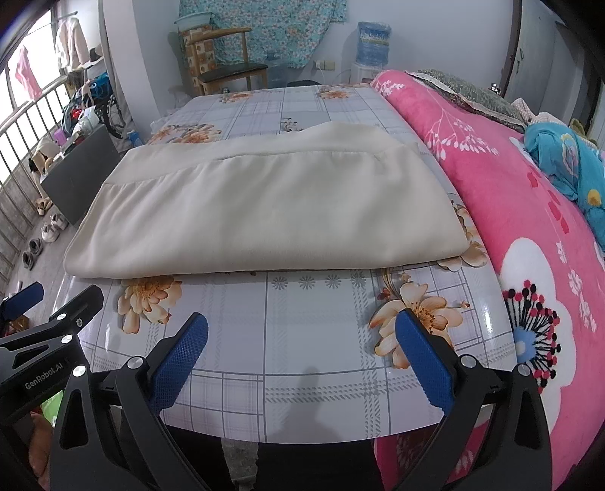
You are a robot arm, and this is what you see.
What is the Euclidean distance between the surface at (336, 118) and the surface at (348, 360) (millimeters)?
It comes to 439 mm.
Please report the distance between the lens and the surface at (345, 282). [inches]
8 in, roughly.
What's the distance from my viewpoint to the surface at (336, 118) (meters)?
Depth: 0.42 m.
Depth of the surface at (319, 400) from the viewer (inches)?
I'd say 6 in.
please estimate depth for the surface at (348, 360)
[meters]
Close to 0.17 m.
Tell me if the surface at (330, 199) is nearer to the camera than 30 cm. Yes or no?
Yes
